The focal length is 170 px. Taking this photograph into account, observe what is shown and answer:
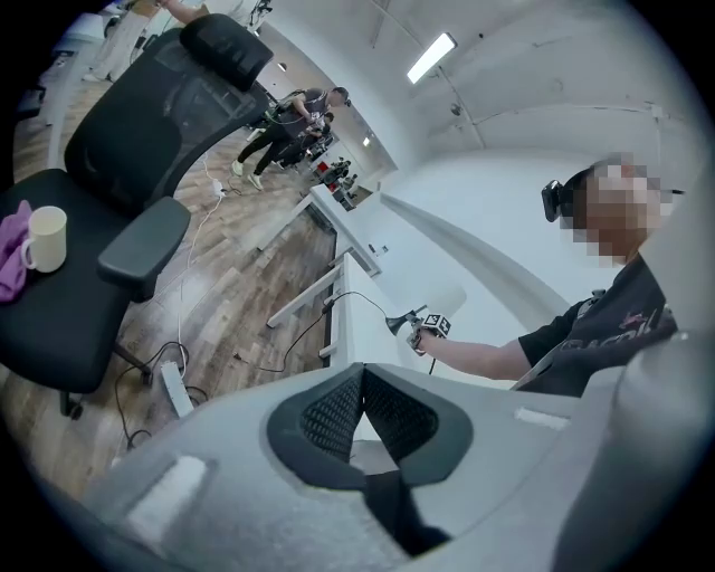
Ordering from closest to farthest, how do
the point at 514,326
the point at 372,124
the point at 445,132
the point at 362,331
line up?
the point at 362,331, the point at 514,326, the point at 445,132, the point at 372,124

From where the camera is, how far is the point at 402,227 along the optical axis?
201.7 centimetres

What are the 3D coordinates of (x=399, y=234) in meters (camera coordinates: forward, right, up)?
(1.963, 0.474, 0.561)

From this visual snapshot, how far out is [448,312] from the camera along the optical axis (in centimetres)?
65.8

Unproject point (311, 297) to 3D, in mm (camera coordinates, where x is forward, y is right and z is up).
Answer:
(962, -285, -100)

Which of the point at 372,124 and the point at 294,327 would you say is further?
the point at 372,124

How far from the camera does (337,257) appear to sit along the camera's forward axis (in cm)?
255.0

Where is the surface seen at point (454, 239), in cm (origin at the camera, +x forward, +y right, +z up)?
(130.0, 79.6, 34.7)

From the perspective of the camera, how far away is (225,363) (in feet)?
2.207

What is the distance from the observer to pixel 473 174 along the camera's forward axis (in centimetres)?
152.6

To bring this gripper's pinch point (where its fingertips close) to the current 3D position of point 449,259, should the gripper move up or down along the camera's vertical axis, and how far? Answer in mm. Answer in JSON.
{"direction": "up", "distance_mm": 212}

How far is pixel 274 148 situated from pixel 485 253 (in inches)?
104.38

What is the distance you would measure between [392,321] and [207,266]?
1165 mm

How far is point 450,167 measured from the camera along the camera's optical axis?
2.074 metres

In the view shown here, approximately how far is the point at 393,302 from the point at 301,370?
2.765 feet

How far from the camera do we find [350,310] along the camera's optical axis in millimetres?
525

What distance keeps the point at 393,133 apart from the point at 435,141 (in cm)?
88.1

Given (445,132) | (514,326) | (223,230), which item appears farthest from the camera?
(445,132)

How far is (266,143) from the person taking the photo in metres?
1.673

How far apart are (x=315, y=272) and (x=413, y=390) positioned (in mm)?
2126

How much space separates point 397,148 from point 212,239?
3.781 meters

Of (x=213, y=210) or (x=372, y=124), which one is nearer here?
(x=213, y=210)

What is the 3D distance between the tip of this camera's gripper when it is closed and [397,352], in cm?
62.3

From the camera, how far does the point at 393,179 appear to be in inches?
131.05

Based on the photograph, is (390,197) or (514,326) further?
(390,197)

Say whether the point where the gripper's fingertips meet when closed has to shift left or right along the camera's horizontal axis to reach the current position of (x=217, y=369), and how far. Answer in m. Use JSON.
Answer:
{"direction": "left", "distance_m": 0.704}

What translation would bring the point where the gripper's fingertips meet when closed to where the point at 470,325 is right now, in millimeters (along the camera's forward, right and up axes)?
(677, 581, -186)
